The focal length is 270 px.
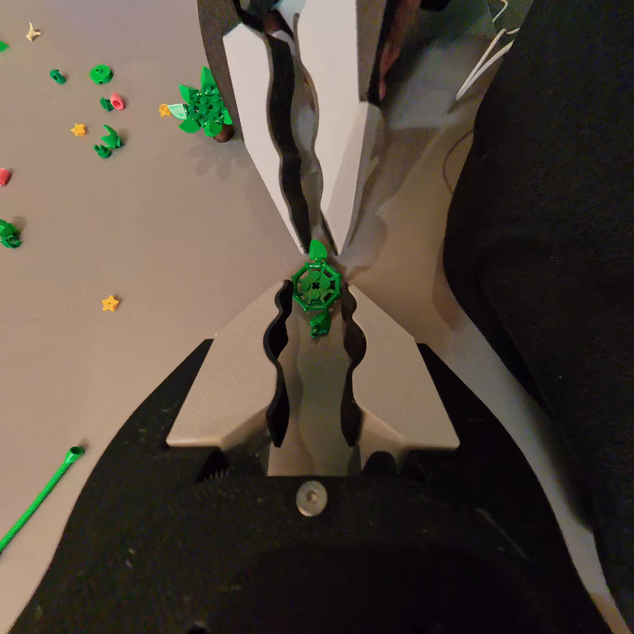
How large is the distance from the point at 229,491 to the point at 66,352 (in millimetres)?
172

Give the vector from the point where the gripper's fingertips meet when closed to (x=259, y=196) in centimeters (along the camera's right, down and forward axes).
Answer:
(-3.7, -6.4, 2.1)

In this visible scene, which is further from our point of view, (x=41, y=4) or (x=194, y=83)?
(x=41, y=4)

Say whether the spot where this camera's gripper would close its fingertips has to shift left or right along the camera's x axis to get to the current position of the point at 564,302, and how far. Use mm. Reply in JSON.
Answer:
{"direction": "right", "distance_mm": 78}

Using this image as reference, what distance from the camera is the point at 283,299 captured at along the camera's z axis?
0.124m

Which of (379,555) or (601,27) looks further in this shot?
(601,27)

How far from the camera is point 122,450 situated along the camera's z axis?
62mm

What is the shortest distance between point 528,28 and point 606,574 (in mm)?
209

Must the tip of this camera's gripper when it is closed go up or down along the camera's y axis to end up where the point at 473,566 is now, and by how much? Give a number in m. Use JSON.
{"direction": "down", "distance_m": 0.054}

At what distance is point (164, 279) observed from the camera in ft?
0.543

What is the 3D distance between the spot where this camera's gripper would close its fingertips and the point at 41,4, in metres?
0.363

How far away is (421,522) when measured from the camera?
0.047 metres

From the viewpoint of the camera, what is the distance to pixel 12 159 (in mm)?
196

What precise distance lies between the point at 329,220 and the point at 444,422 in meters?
0.101

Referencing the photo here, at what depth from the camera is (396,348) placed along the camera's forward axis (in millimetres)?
92

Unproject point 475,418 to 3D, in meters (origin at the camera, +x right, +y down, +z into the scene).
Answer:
(0.041, 0.026, 0.070)

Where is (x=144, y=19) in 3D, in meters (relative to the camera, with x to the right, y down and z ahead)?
(-0.142, -0.245, 0.219)

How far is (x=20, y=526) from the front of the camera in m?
0.137

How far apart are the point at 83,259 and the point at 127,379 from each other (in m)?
0.087

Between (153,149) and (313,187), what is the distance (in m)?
0.120

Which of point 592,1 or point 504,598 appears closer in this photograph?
point 504,598

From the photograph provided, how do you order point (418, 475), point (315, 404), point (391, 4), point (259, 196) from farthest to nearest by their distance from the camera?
point (259, 196) > point (315, 404) > point (391, 4) > point (418, 475)

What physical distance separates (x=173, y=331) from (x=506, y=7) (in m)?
0.320

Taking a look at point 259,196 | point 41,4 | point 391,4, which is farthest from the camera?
point 41,4

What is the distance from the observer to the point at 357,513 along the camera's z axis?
4.8cm

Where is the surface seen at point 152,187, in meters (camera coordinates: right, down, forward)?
(-0.112, -0.088, 0.182)

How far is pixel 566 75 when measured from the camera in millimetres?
79
